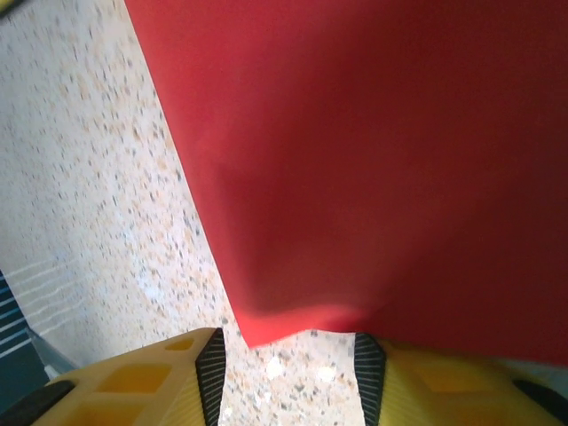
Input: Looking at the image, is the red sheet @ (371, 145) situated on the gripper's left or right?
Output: Right.
